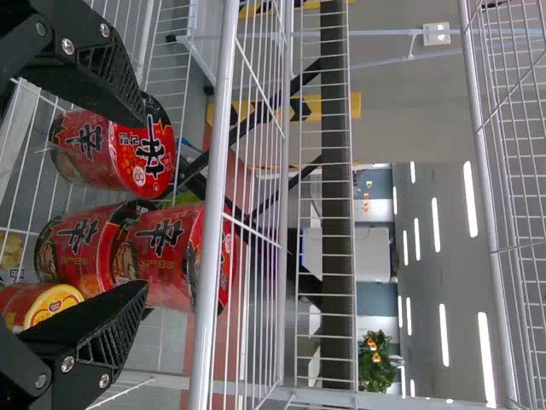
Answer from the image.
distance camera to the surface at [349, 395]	0.42 m
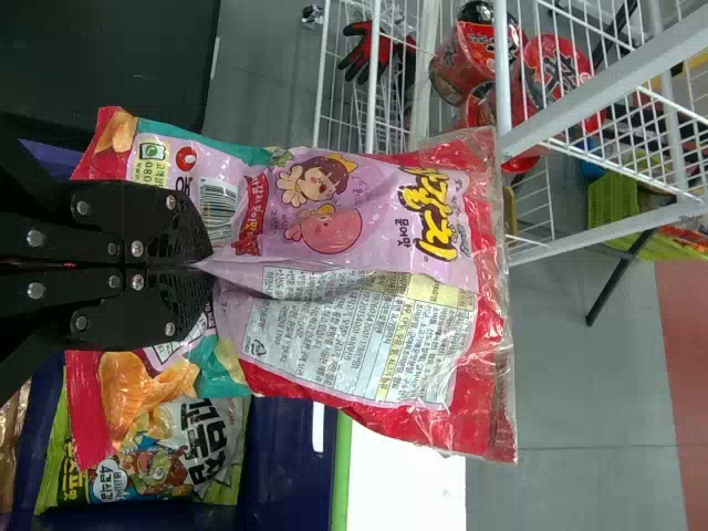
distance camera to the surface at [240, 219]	0.19 m
